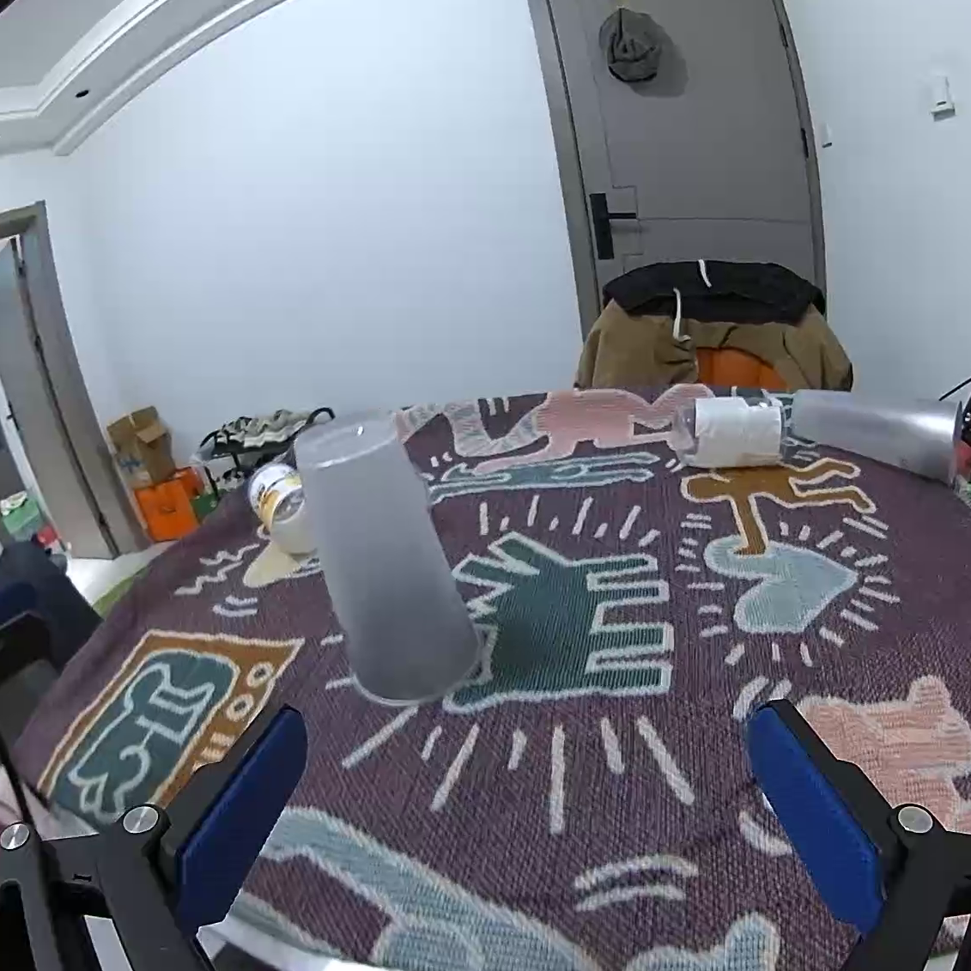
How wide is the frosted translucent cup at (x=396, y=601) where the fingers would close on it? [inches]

~2.5 in

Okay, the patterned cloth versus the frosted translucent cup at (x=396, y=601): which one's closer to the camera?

the patterned cloth

